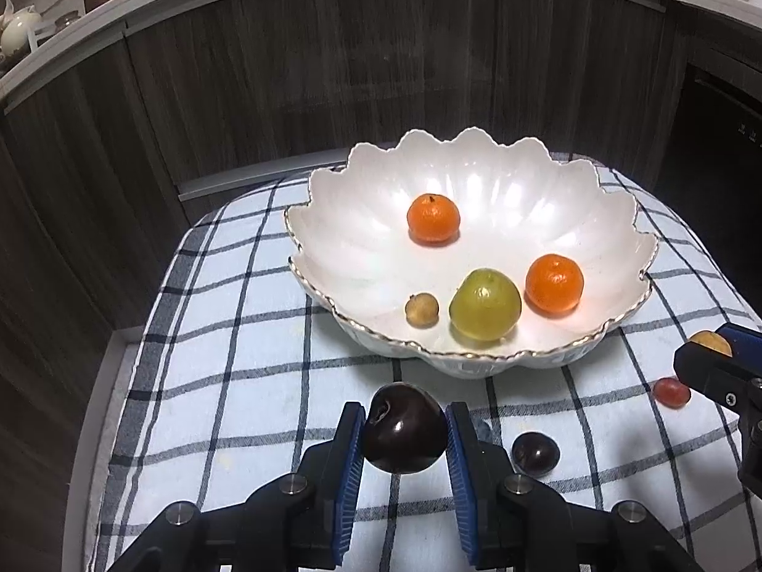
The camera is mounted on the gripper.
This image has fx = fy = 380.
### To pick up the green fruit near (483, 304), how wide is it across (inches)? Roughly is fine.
It's about 2 inches across.

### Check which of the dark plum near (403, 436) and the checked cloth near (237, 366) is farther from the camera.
The farther one is the checked cloth.

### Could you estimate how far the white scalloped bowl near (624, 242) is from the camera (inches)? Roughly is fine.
10 inches, roughly.

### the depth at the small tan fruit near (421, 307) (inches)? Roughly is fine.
The depth is 10 inches.

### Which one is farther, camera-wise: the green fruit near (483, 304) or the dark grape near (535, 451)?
I think the green fruit.

